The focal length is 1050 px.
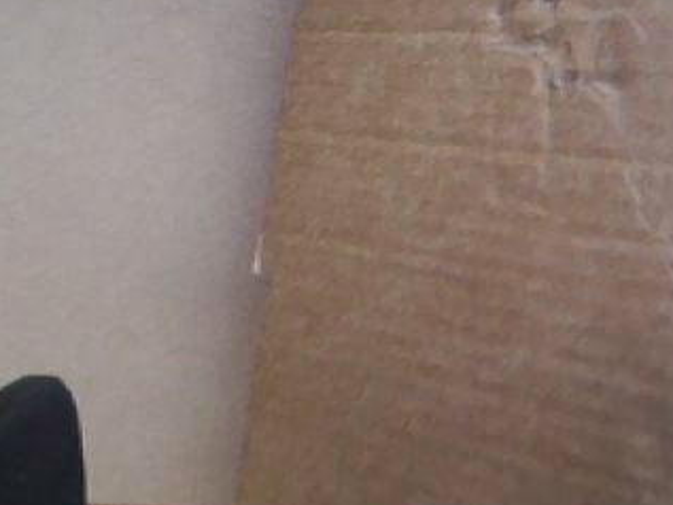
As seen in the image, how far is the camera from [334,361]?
0.215 meters

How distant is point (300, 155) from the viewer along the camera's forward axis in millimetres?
227

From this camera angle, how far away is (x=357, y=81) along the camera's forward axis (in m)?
0.217

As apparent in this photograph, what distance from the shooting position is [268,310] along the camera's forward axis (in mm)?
229

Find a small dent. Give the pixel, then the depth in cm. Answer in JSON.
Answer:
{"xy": [565, 41], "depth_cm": 18.3}

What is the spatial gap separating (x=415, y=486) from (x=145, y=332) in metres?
0.096

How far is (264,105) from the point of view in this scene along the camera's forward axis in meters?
0.265

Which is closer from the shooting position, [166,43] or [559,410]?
[559,410]

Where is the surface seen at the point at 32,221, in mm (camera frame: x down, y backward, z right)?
(-8, -267, -73)

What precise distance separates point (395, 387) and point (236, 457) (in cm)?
7.7

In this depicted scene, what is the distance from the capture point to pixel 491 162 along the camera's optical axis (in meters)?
0.192

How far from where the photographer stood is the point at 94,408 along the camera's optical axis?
10.55 inches

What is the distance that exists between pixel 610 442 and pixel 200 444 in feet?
0.408

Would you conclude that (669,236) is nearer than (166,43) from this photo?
Yes

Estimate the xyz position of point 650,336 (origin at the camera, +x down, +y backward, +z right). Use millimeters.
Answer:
(14, -168, 51)

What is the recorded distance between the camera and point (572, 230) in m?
0.179
